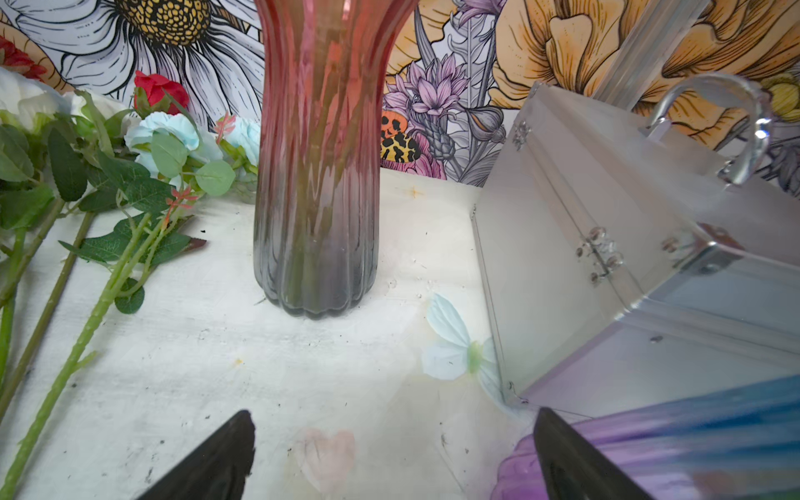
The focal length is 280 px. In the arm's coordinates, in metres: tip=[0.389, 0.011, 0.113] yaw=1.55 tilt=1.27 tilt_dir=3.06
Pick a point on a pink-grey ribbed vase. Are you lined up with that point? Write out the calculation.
Pink-grey ribbed vase: at (316, 194)
Going straight down, the gripper lands at: (357, 487)
Error right in the image ≈ -0.048 m
Error up in the image ≈ 0.109 m
Image right, in the arm's axes = (cos(yaw), sin(yaw)) = (cos(1.55), sin(1.55)) = (0.021, 1.000)
Image up, in the arm's axes = (-sin(yaw), cos(yaw)) = (-1.000, 0.021)
Move = error right × image right + error up × image up = -0.048 × (0.021, 1.000) + 0.109 × (-1.000, 0.021) = (-0.110, -0.046) m
New position = tip + move = (0.389, 0.011) + (-0.110, -0.046) = (0.279, -0.035) m
Distance to move = √((-0.110)² + (-0.046)²) = 0.119 m
Lined up (within 0.02 m)? 0.119 ≥ 0.02, so no
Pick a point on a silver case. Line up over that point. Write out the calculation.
Silver case: at (584, 259)
Going straight down, the gripper lands at: (357, 487)
Error right in the image ≈ 0.117 m
Error up in the image ≈ 0.091 m
Image right, in the arm's axes = (cos(yaw), sin(yaw)) = (cos(1.55), sin(1.55)) = (0.021, 1.000)
Image up, in the arm's axes = (-sin(yaw), cos(yaw)) = (-1.000, 0.021)
Move = error right × image right + error up × image up = 0.117 × (0.021, 1.000) + 0.091 × (-1.000, 0.021) = (-0.089, 0.119) m
New position = tip + move = (0.389, 0.011) + (-0.089, 0.119) = (0.300, 0.130) m
Distance to move = √((-0.089)² + 0.119²) = 0.149 m
Lined up already (within 0.02 m)? 0.149 ≥ 0.02, so no
